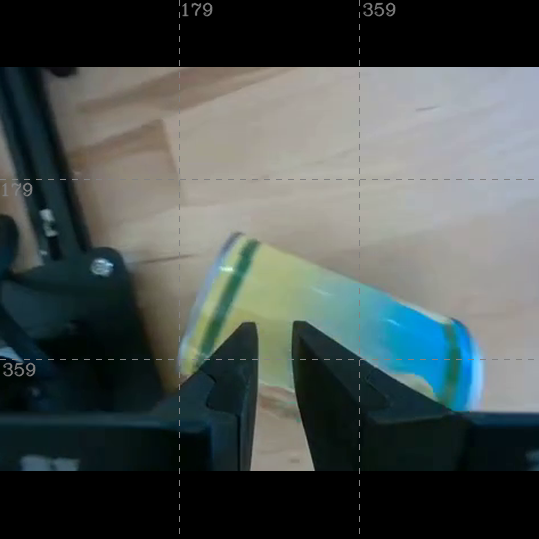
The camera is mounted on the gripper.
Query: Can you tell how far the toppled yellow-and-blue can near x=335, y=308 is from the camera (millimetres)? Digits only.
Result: 138
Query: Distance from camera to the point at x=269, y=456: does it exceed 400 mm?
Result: no
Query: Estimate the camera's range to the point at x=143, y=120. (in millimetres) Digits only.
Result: 193
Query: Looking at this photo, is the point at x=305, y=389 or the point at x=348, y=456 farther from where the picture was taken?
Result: point at x=305, y=389
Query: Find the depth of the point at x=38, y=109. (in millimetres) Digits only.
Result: 181
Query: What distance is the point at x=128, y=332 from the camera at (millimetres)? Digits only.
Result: 178
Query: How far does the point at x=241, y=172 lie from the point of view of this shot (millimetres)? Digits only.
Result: 193
